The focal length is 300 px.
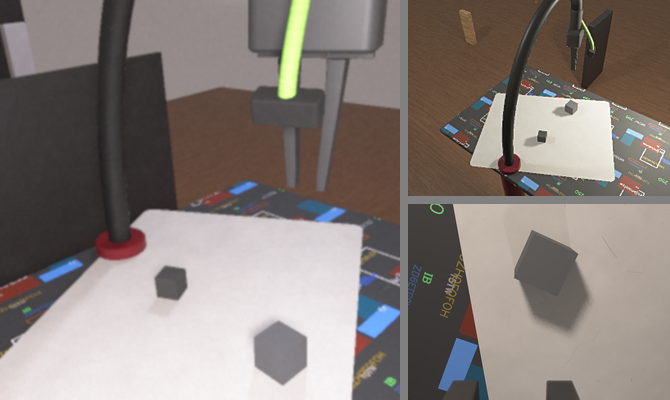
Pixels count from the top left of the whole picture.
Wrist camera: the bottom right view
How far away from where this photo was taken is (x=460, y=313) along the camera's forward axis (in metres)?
0.325

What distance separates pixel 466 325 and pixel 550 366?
10.8cm

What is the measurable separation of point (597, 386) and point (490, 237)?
0.699ft

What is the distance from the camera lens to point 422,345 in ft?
1.093

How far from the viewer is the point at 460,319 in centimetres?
32.7

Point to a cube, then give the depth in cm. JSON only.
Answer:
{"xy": [544, 263], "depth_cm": 27.0}

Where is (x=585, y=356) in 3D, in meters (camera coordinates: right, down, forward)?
(0.054, 0.063, 0.350)

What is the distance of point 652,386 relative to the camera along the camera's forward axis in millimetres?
368

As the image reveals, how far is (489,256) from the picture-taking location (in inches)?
12.13

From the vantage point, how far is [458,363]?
1.125ft

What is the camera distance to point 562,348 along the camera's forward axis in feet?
1.133

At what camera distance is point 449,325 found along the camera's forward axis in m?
0.328

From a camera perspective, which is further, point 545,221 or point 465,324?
point 465,324

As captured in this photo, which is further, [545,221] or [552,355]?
[552,355]

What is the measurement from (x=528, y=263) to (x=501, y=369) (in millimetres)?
142

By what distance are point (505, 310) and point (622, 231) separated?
148 millimetres

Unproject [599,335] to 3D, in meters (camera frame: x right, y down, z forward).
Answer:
(0.069, 0.039, 0.344)
